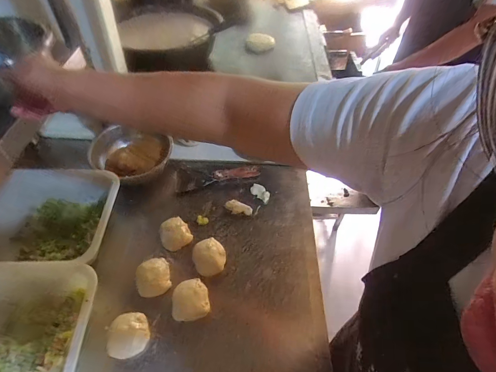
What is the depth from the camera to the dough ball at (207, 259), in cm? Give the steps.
Edge pixels: (210, 237), (210, 276)
True span across the line of sight ≈ 8.4 cm
Span in pixels = 276 − 237 = 39 px
Focal length ≈ 300 px
Distance = focal length × true span / span in pixels = 300 × 8.4 / 39 = 64.6 cm
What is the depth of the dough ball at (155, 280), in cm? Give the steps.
Edge pixels: (153, 257), (153, 297)
True span across the line of sight ≈ 8.0 cm
Span in pixels = 297 − 257 = 40 px
Distance = focal length × true span / span in pixels = 300 × 8.0 / 40 = 60.0 cm
